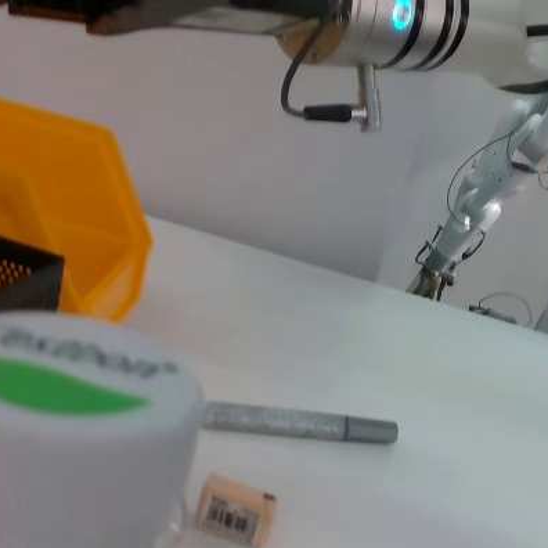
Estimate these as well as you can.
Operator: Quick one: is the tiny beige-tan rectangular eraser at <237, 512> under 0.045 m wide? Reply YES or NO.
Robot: YES
